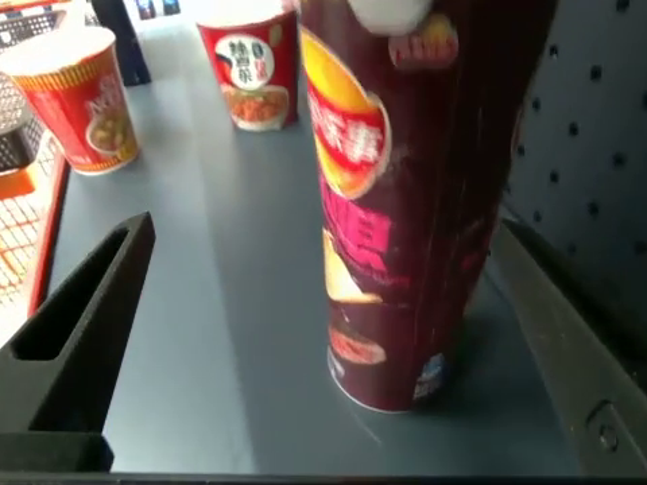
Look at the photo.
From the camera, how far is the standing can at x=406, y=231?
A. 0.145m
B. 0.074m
A
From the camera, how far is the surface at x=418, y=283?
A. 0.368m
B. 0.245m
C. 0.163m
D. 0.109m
C
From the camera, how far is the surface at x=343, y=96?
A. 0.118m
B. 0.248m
A
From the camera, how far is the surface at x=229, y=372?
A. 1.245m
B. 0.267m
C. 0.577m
B
